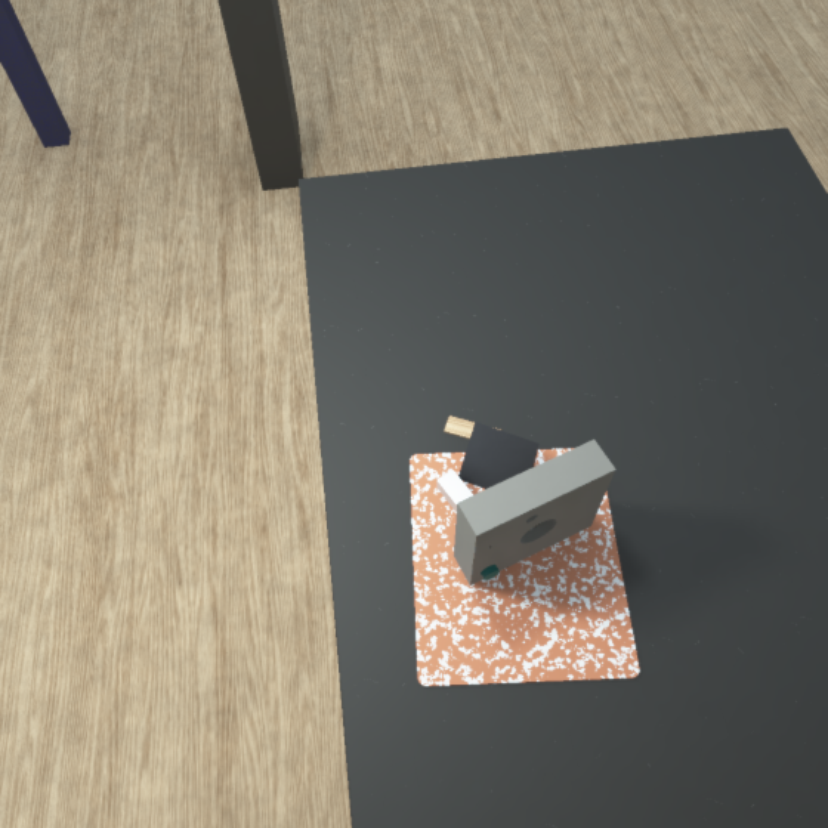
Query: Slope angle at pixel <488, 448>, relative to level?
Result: 44 deg
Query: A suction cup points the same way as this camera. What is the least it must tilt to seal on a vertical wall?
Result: 58 deg
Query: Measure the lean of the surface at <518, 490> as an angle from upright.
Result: 90 deg
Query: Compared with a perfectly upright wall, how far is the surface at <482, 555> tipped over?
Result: 0 deg
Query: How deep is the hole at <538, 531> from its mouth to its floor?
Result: 1.4 cm
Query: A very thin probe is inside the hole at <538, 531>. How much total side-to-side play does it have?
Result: 5.0 cm
